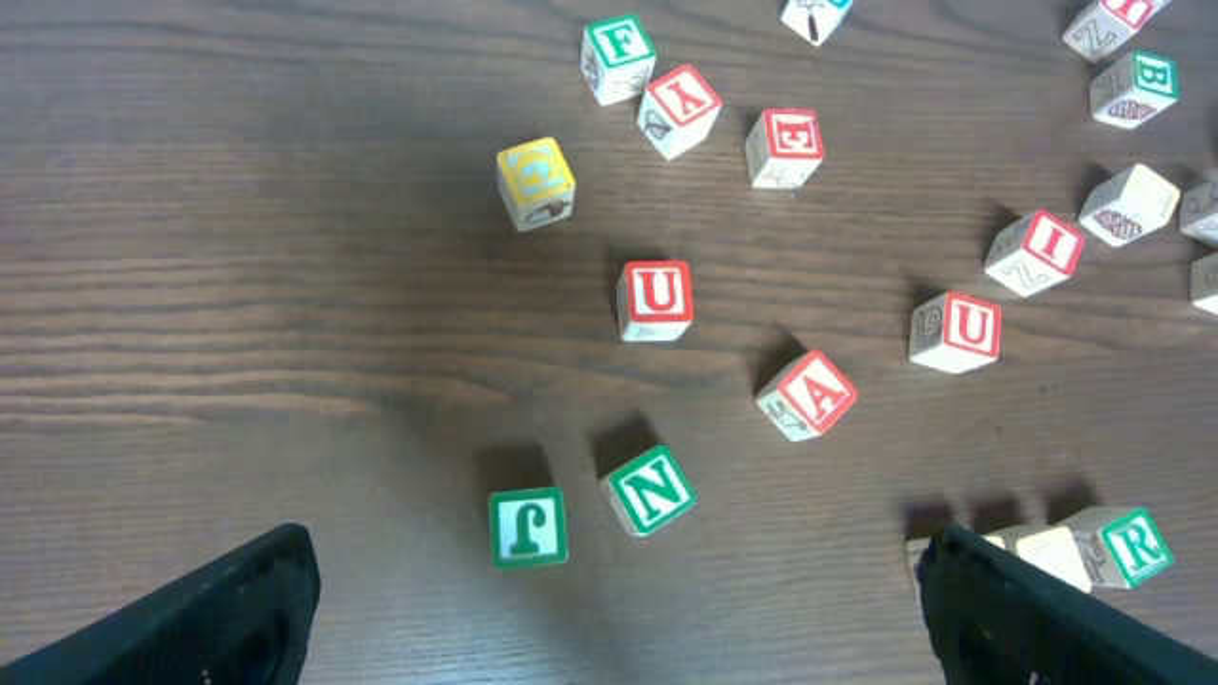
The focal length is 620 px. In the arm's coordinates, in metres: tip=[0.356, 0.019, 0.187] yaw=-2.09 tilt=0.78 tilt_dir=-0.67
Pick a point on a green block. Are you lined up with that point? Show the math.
Green block: pixel (526, 510)
Spot straight below the gripper: (550, 551)
Offset right in the image ≈ -0.010 m
Offset up in the image ≈ 0.016 m
Image right, in the arm's axes = (cos(yaw), sin(yaw)) = (cos(-2.09), sin(-2.09)) = (-0.496, -0.868)
Image up, in the arm's axes = (-sin(yaw), cos(yaw)) = (0.868, -0.496)
Move = offset right · image right + offset up · image up = -0.010 · (-0.496, -0.868) + 0.016 · (0.868, -0.496) = (0.019, 0.001) m
Target = tip + move = (0.356, 0.019) + (0.019, 0.001) = (0.375, 0.020) m
Length of the move = √(0.019² + 0.001²) = 0.019 m
Lined up (within 0.02 m)? 0.019 < 0.02, so yes
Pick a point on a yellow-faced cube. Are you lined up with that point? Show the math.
Yellow-faced cube: pixel (530, 164)
Spot straight below the gripper: (550, 551)
Offset right in the image ≈ -0.018 m
Offset up in the image ≈ 0.176 m
Image right, in the arm's axes = (cos(yaw), sin(yaw)) = (cos(-2.09), sin(-2.09)) = (-0.496, -0.868)
Image up, in the arm's axes = (-sin(yaw), cos(yaw)) = (0.868, -0.496)
Move = offset right · image right + offset up · image up = -0.018 · (-0.496, -0.868) + 0.176 · (0.868, -0.496) = (0.162, -0.072) m
Target = tip + move = (0.356, 0.019) + (0.162, -0.072) = (0.518, -0.053) m
Length of the move = √(0.162² + (-0.072)²) = 0.177 m
Lined up (within 0.02 m)? 0.177 ≥ 0.02, so no
